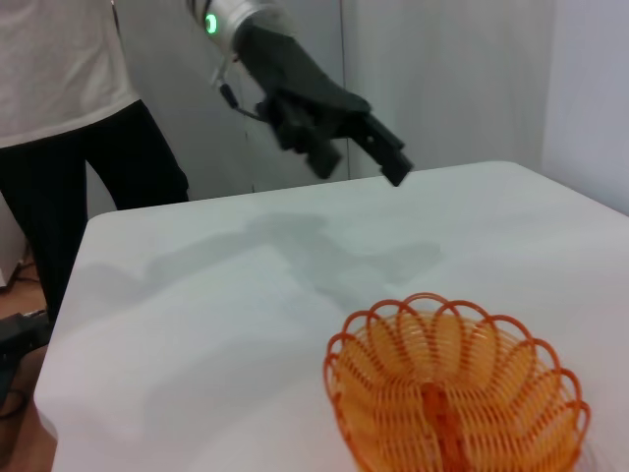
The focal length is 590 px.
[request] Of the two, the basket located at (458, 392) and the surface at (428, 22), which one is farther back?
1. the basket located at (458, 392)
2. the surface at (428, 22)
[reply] 2. the surface at (428, 22)
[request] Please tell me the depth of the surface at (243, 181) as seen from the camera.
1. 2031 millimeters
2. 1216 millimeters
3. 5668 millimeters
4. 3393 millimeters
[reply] 1. 2031 millimeters
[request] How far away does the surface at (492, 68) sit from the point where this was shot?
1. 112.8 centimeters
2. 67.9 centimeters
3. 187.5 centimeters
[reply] 1. 112.8 centimeters
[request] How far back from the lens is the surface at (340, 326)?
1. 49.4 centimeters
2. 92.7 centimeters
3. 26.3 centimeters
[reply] 1. 49.4 centimeters
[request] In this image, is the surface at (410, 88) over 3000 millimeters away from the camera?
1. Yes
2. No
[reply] 2. No
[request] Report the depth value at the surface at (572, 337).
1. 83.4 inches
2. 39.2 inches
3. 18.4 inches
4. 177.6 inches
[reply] 3. 18.4 inches
